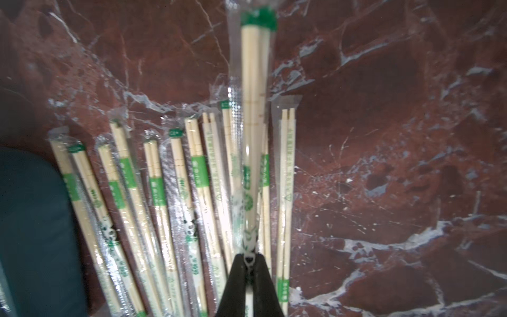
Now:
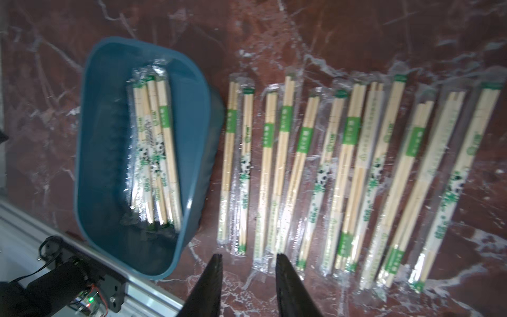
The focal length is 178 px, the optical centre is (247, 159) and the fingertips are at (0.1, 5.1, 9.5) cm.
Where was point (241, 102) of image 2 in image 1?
[73, 163]
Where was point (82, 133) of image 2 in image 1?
out of view
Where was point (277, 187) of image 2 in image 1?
[149, 247]
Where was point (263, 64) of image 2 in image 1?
[83, 112]
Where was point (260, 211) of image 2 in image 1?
[142, 275]
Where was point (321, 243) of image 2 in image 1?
[214, 290]
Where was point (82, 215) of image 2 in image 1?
out of view
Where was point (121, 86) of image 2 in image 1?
out of view
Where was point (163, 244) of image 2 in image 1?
out of view
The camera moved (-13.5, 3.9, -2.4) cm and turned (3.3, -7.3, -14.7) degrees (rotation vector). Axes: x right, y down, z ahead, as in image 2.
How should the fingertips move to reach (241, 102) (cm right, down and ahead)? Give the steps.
Match in image 1: (73, 163)
Lens distortion: small
Without the rotation = (73, 163) rotated by (-3.3, 7.3, 14.7) degrees = (116, 135)
Shift in x = 116 - 241 = -125 px
Pixels from centre = 116 - 247 = -131 px
Depth = (focal length × move right - pixels from centre × move ahead) / shift = (178 × (-13.5) - (-131) × (-2.4)) / (-125) = (-2403 - 314.4) / (-125) = -2717.4 / (-125) = 21.7 cm
Right of the camera ≈ -0.8 cm
Down from the camera ≈ -6.4 cm
From the fingertips = (right, down, depth) - fingertips = (-0.8, -6.4, 21.7) - (0.1, 5.1, 9.5) = (-0.9, -11.5, 12.2) cm
Between the fingers? no
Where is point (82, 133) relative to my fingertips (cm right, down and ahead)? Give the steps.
Match in image 1: out of view, so can't triangulate
Depth by eye ≈ 21.4 cm
Right of the camera ≈ -19.9 cm
Down from the camera ≈ -2.9 cm
From the fingertips = (right, down, depth) - fingertips = (-19.9, -2.9, 21.4) - (0.1, 5.1, 9.5) = (-20.0, -8.0, 11.9) cm
Between the fingers? no
